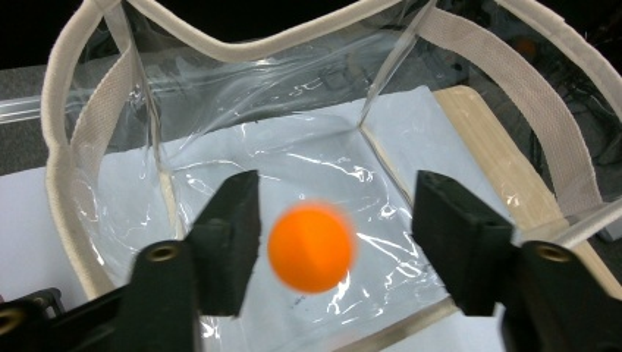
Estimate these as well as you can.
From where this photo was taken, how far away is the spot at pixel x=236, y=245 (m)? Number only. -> 0.08
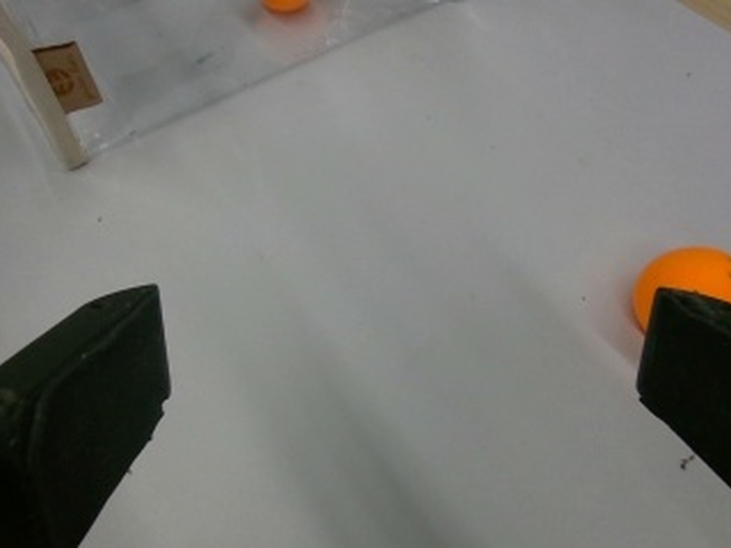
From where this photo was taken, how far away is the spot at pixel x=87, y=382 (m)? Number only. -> 0.06
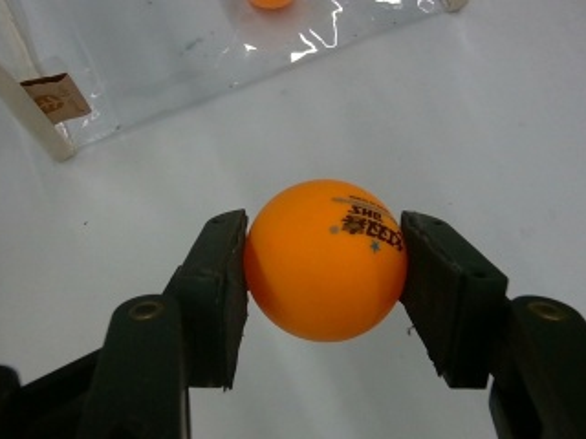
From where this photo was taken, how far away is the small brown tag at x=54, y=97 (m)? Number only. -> 0.16
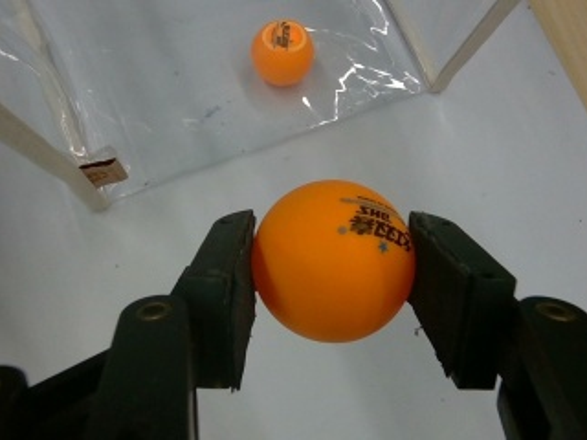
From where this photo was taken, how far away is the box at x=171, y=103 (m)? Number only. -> 0.26
